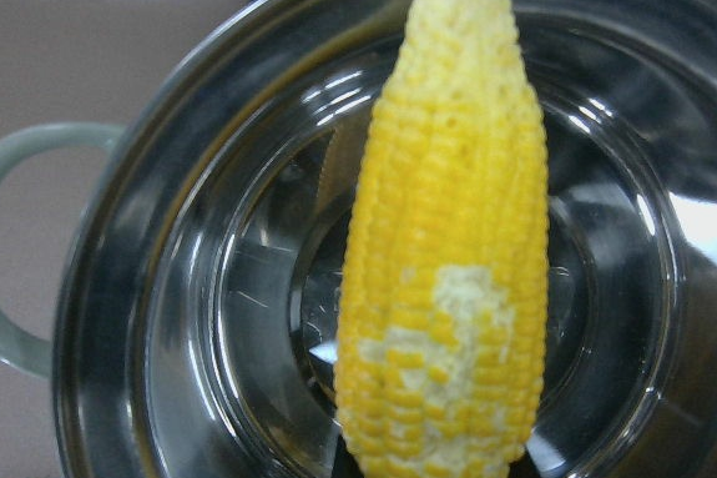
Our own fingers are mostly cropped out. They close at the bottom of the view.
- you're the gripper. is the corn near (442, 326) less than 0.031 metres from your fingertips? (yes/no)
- no
